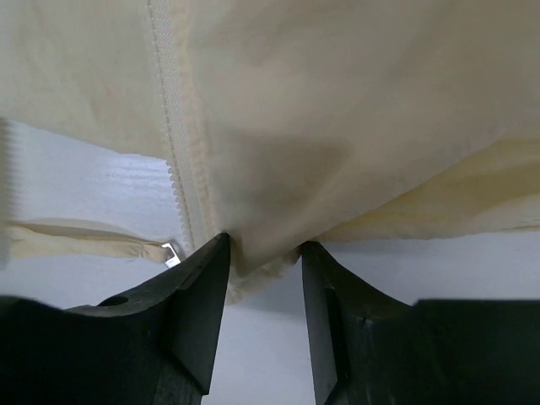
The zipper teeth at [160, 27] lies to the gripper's left.
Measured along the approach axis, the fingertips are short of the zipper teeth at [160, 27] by 0.03 m.
